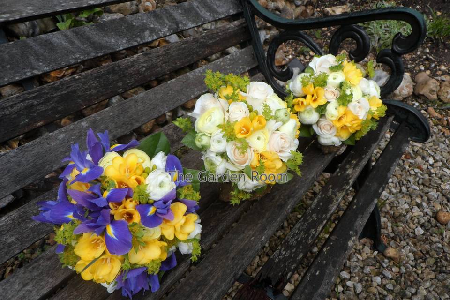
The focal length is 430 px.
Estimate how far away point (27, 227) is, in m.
0.831
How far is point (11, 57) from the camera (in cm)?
78.8
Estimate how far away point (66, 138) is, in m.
0.876
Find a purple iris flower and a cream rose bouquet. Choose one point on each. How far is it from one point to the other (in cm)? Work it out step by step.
Purple iris flower: pixel (110, 231), depth ≈ 63.8 cm
Cream rose bouquet: pixel (243, 134), depth ≈ 75.3 cm
Gap in the image plane ≈ 25.1 cm
Depth gap = 75.3 − 63.8 = 11.5 cm
Total distance = √(gap in the image plane² + depth gap²) = √(25.1² + 11.5²) = 27.6 cm
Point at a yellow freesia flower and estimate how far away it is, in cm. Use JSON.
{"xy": [179, 222], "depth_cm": 68.1}
